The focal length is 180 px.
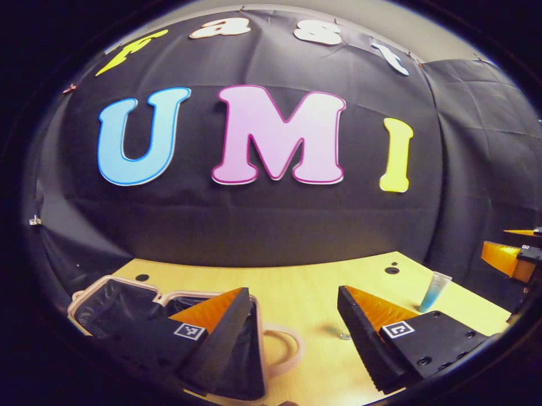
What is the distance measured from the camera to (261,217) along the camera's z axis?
49.9 centimetres

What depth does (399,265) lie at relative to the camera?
498 millimetres

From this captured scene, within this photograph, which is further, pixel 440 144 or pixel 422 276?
pixel 440 144

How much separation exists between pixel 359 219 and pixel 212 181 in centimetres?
47.2

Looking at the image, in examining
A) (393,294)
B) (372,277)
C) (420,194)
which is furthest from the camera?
(420,194)

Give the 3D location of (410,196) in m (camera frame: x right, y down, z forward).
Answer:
(0.534, -0.032, 0.547)

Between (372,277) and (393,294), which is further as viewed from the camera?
(372,277)

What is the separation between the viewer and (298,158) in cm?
46.3

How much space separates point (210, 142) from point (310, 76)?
0.369 meters

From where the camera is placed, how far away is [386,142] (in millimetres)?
487

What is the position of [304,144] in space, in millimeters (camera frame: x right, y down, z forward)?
(87, -180, 455)

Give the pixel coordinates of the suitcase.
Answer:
(100, 301)

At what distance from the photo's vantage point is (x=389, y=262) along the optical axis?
0.532 m

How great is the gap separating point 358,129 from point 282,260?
537 mm

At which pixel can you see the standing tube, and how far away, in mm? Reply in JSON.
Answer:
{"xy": [433, 290], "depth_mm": 227}

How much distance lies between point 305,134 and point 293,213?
0.255 meters

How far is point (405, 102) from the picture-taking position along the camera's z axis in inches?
18.03

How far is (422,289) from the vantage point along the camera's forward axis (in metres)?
0.333

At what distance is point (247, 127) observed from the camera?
426 millimetres
